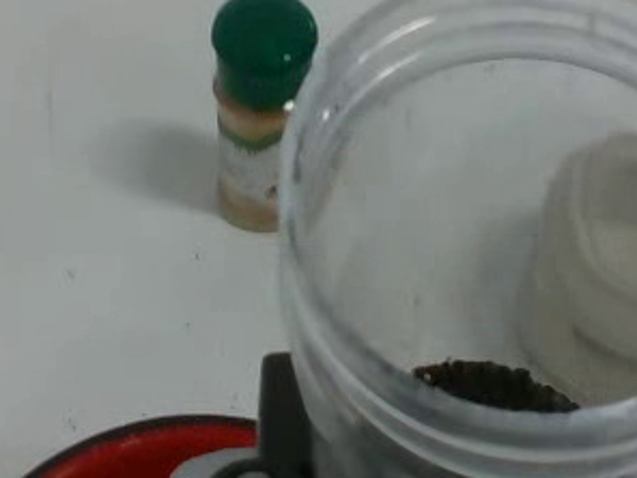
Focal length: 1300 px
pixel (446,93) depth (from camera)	18.9 centimetres
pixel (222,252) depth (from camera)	50.3 centimetres
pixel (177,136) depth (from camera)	53.2 centimetres
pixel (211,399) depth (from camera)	46.9 centimetres
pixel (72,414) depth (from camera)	46.4 centimetres
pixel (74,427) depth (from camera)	46.1 centimetres
